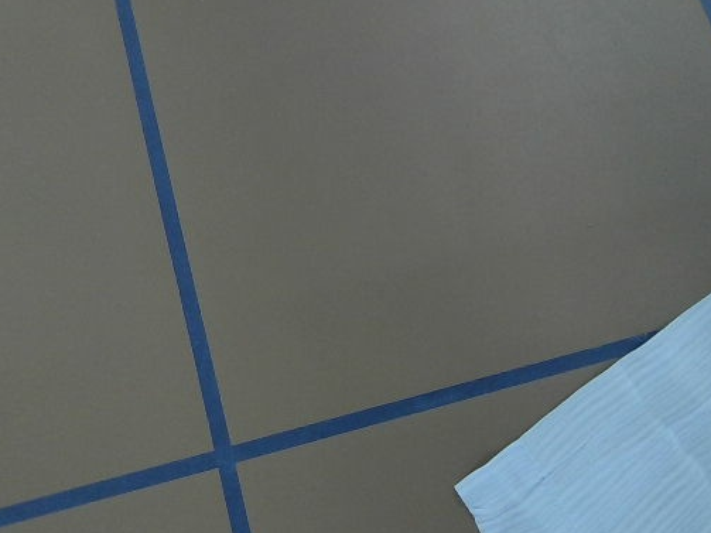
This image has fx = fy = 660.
What's the distance to point x=331, y=181 from the camera position? 417 millimeters
What's the depth of point x=639, y=17 in this frame? 466 millimeters
Of the two, point x=697, y=40 and point x=375, y=429, which is closest to the camera? point x=375, y=429
Point x=328, y=303 — depth? 398 millimeters
